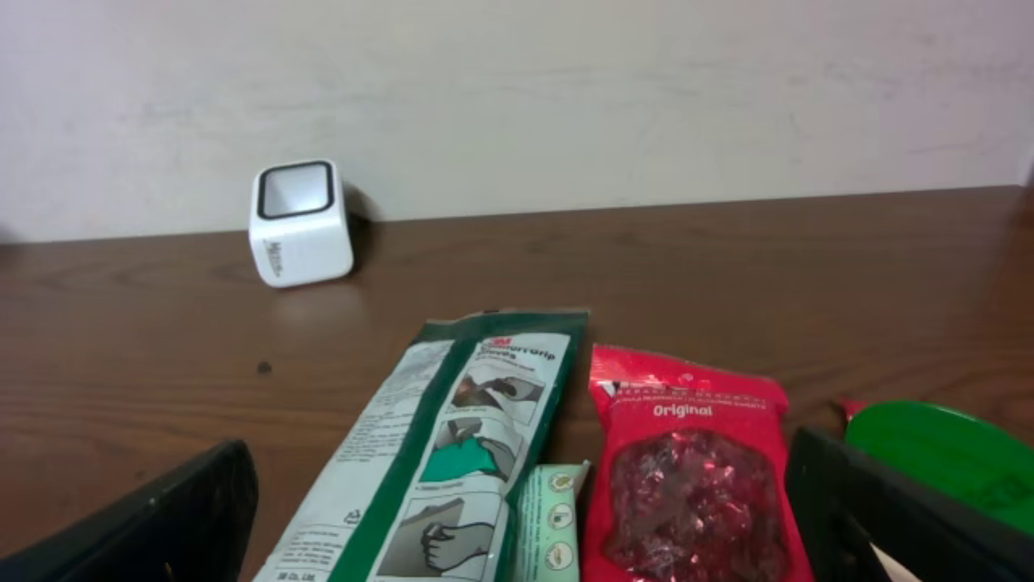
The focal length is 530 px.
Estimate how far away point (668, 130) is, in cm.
55.9
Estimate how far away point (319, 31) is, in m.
0.518
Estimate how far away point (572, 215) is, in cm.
60.1
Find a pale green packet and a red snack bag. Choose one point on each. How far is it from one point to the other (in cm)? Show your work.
Pale green packet: pixel (546, 531), depth ≈ 23.6 cm
Red snack bag: pixel (690, 516), depth ≈ 23.5 cm
Difference in the image plane ≈ 6.5 cm
Depth difference = 23.6 - 23.5 = 0.1 cm
Distance = √(difference in the image plane² + depth difference²) = √(6.5² + 0.1²) = 6.5 cm
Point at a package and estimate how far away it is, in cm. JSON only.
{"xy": [414, 493], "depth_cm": 25.1}
